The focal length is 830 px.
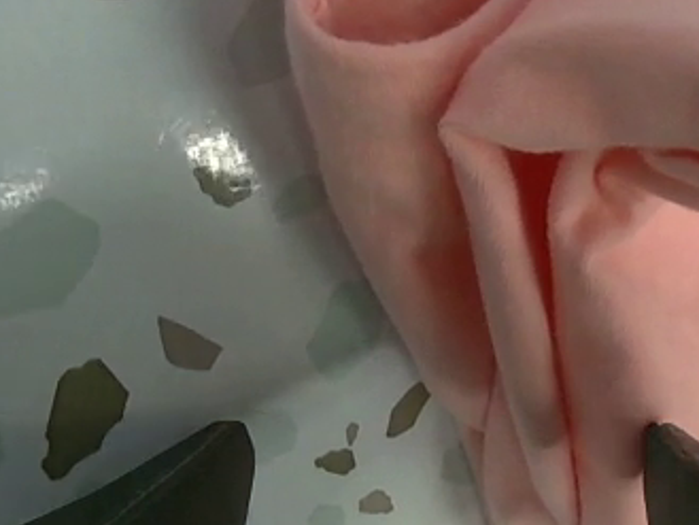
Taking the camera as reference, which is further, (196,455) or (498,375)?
(498,375)

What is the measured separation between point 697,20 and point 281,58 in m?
0.068

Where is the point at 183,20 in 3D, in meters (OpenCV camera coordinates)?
(-0.024, -0.036, 0.129)

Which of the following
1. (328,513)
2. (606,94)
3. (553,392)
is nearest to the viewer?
(606,94)

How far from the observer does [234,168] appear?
14.1 cm

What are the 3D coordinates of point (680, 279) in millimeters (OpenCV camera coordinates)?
(62, 3, 148)

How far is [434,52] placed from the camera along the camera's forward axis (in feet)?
0.358

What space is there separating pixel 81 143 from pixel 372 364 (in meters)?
0.071

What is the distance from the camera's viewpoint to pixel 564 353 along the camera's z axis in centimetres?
13.8

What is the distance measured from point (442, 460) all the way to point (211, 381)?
6.5 centimetres

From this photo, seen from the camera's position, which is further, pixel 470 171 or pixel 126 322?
pixel 126 322

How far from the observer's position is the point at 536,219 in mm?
123

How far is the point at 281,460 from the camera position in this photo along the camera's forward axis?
0.541ft

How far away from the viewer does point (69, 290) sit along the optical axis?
0.133 m

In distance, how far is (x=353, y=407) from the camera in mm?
170

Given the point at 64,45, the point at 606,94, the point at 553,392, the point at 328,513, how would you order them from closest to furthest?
1. the point at 606,94
2. the point at 64,45
3. the point at 553,392
4. the point at 328,513

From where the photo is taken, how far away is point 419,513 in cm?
19.2

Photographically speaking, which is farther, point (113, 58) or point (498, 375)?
point (498, 375)

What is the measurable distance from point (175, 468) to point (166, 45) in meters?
0.061

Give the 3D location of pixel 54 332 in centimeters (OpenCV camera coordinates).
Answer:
(-4.4, 1.1, 13.4)

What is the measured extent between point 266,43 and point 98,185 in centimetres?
3.4

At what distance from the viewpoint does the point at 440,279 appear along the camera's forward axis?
140 mm

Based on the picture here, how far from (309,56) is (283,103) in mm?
30
